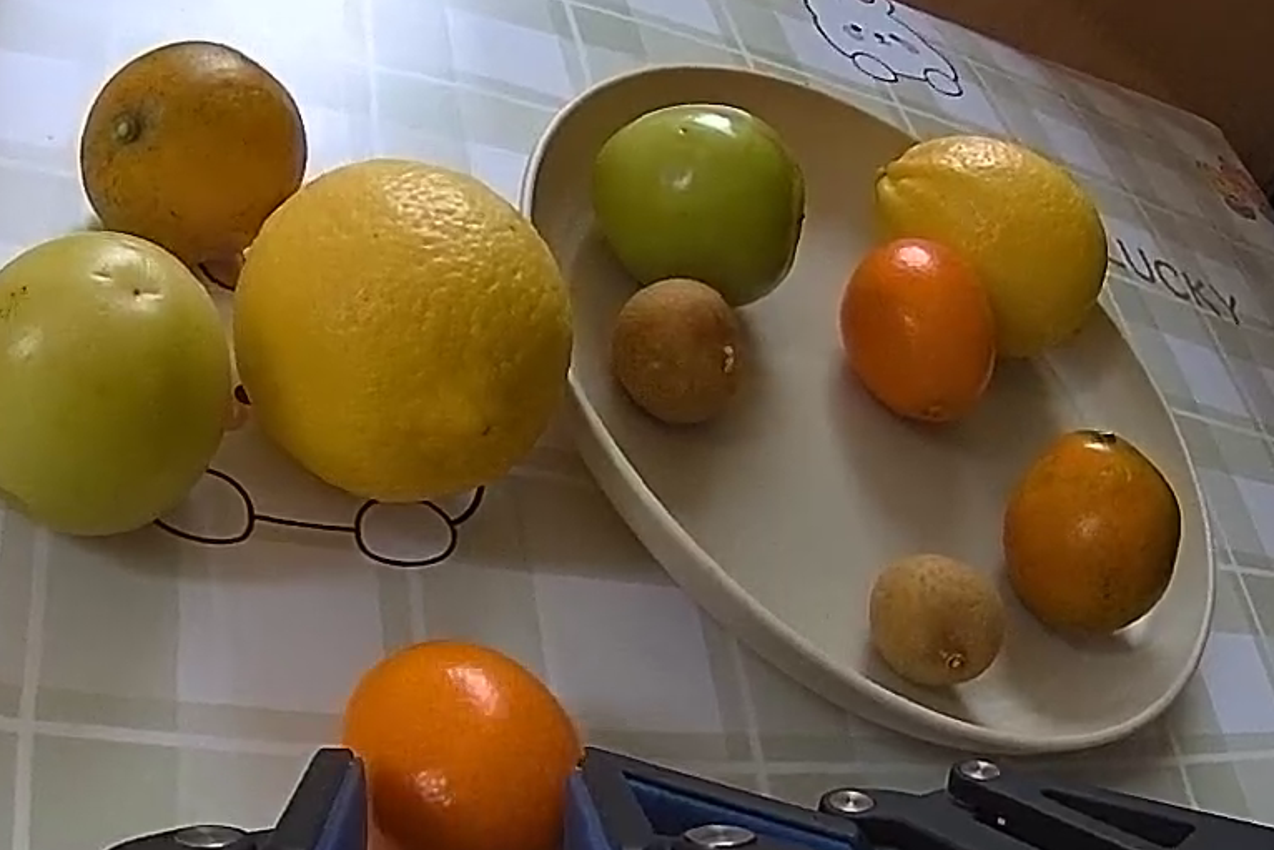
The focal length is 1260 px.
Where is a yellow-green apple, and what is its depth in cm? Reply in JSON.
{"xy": [88, 381], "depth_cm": 16.5}
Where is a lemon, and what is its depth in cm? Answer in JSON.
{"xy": [992, 243], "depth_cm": 27.5}
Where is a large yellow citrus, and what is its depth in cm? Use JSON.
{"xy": [404, 351], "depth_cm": 18.0}
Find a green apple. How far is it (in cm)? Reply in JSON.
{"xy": [696, 202], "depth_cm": 24.5}
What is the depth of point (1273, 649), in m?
0.296
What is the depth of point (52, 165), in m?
0.234
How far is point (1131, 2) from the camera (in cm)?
55.0
